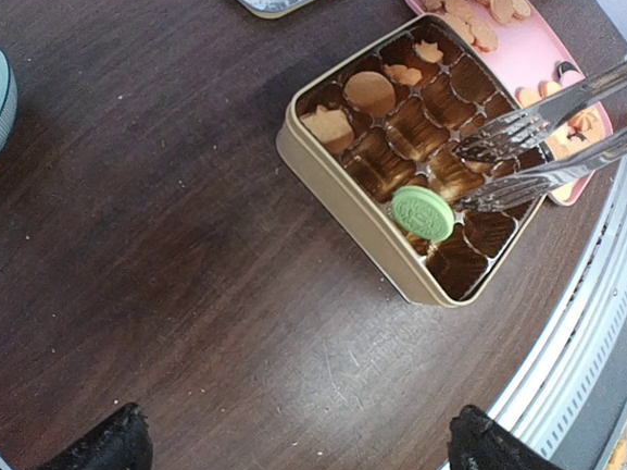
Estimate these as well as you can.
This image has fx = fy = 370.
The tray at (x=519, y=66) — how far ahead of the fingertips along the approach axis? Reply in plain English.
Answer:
The approach-axis offset between the TCP and the tray at (x=519, y=66) is 33.5 cm.
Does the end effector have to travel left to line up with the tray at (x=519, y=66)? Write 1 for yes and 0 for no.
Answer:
0
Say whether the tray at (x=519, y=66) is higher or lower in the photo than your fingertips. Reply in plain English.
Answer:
The tray at (x=519, y=66) is higher in the photo.
